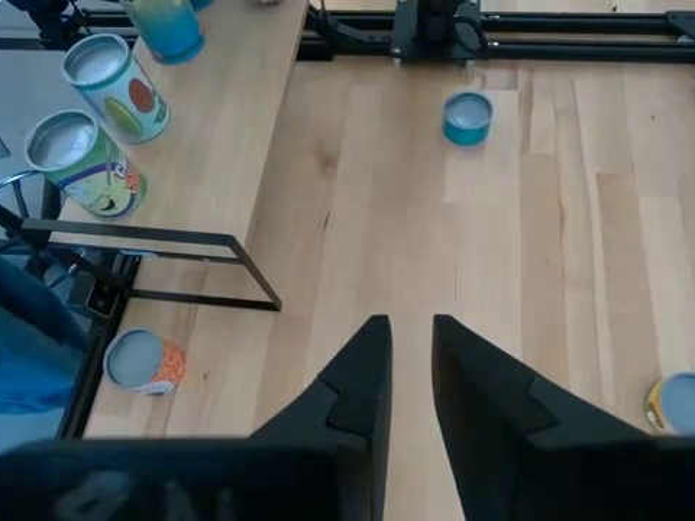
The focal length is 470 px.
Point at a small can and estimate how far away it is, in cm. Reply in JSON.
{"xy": [144, 361], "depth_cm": 48.9}
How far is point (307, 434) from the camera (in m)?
0.06
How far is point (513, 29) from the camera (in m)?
0.69
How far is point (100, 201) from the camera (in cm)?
42.1
